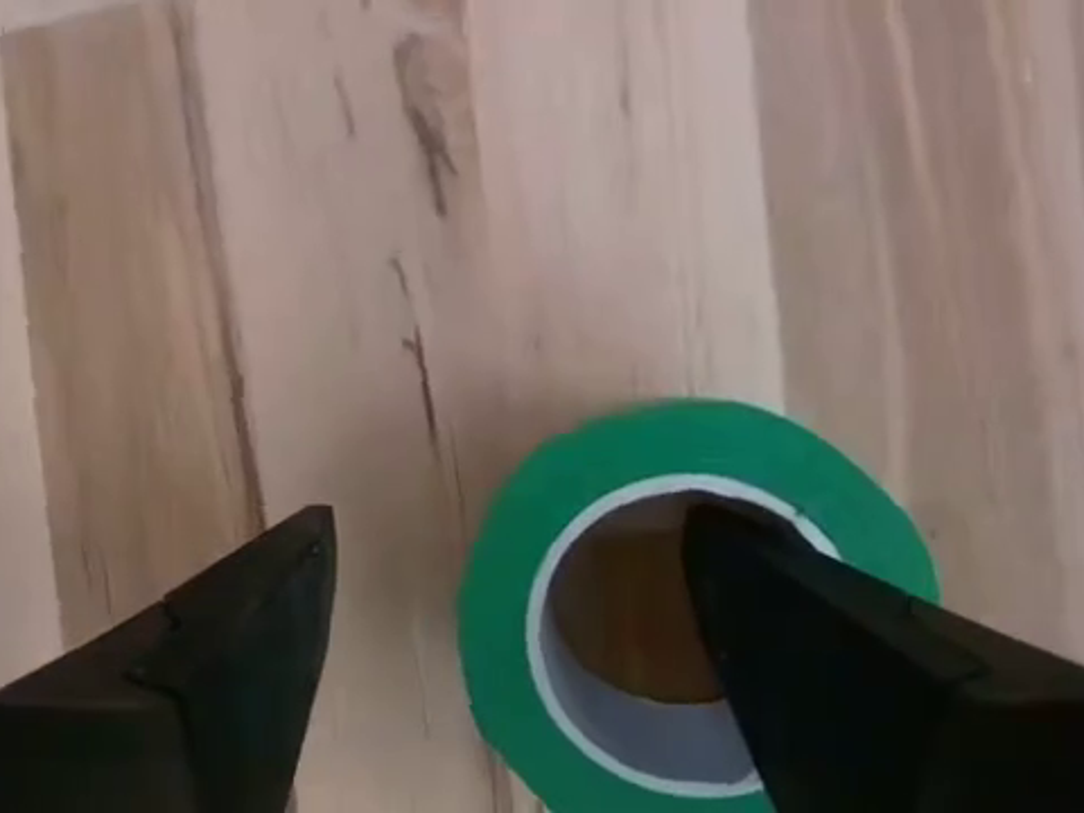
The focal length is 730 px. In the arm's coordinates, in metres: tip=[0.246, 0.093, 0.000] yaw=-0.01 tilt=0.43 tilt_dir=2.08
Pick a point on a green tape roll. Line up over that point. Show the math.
Green tape roll: at (597, 744)
Where the gripper would land: (519, 533)
Gap right in the image ≈ 0.012 m
Gap up in the image ≈ -0.025 m
Image right, in the arm's axes = (cos(yaw), sin(yaw)) = (cos(-0.01), sin(-0.01)) = (1.000, -0.010)
Image up, in the arm's axes = (-sin(yaw), cos(yaw)) = (0.010, 1.000)
Move = gap right * image right + gap up * image up = 0.012 * (1.000, -0.010) + (-0.025) * (0.010, 1.000) = (0.012, -0.025) m
Target = tip + move = (0.246, 0.093) + (0.012, -0.025) = (0.258, 0.068) m
Length of the move = sqrt(0.012^2 + (-0.025)^2) = 0.028 m
Lined up before the move (within 0.02 m)? 0.028 >= 0.02, so no
